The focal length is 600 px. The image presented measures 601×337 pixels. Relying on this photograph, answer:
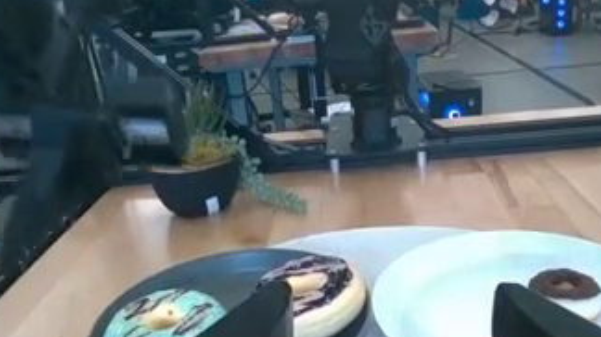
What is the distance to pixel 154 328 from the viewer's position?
1.241ft

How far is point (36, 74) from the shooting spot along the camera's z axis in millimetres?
299

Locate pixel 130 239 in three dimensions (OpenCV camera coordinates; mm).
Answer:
(-173, 74, 622)

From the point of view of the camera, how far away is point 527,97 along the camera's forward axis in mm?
3345

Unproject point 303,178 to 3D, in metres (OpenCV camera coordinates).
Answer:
(0.005, 0.014, 0.745)

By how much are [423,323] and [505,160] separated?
1.224 feet

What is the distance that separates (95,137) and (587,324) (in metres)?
0.256

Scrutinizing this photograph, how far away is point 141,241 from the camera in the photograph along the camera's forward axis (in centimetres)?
61.4

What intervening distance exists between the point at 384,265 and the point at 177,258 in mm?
198

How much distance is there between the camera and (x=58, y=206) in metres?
0.285

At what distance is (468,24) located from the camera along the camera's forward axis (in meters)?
4.507

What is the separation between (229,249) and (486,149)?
360 millimetres

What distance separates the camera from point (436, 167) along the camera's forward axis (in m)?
0.728

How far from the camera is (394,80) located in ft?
2.326

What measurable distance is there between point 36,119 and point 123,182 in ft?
1.697

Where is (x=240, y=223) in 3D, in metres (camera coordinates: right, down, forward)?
(-0.062, 0.058, 0.631)

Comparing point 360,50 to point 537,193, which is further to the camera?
point 360,50

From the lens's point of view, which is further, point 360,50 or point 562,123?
point 562,123

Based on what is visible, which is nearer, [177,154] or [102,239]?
[177,154]

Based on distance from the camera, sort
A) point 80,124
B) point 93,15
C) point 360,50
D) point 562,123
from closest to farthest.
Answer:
point 80,124 → point 93,15 → point 360,50 → point 562,123

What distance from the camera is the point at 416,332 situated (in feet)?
1.302

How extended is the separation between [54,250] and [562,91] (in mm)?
3323

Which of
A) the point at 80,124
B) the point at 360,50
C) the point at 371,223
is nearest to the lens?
the point at 80,124
